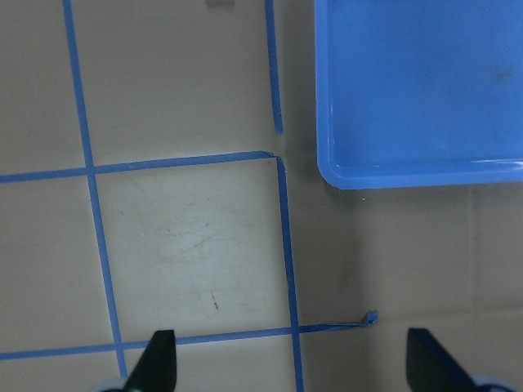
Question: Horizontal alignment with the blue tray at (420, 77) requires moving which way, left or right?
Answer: right

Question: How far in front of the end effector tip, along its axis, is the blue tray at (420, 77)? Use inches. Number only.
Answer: 12.8

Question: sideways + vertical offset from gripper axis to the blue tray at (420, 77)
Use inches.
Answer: right by 6.9; up by 6.7

